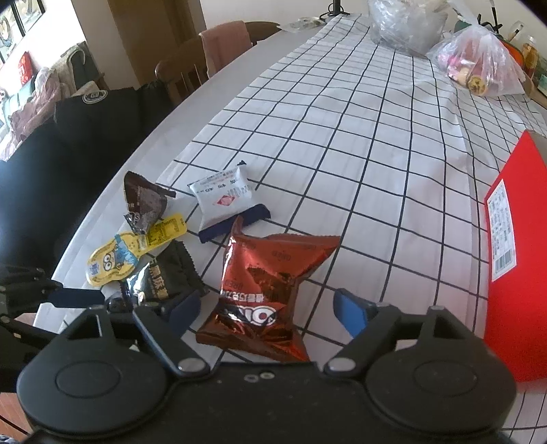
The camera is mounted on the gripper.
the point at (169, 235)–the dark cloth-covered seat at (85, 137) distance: 495 millimetres
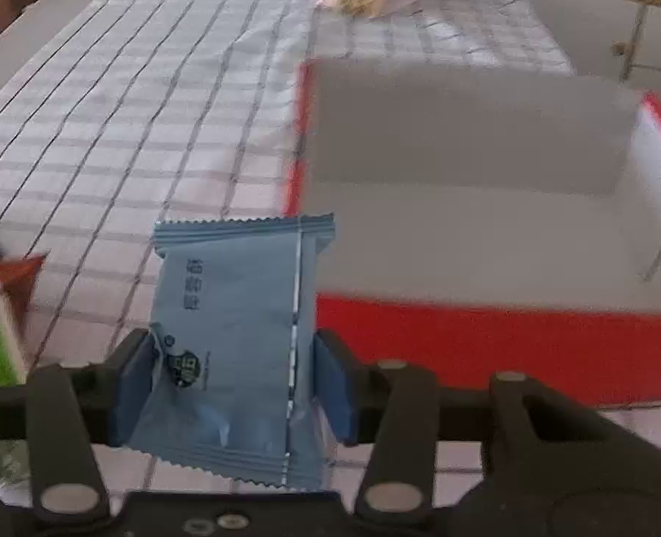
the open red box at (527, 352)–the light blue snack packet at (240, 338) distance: 163 millimetres
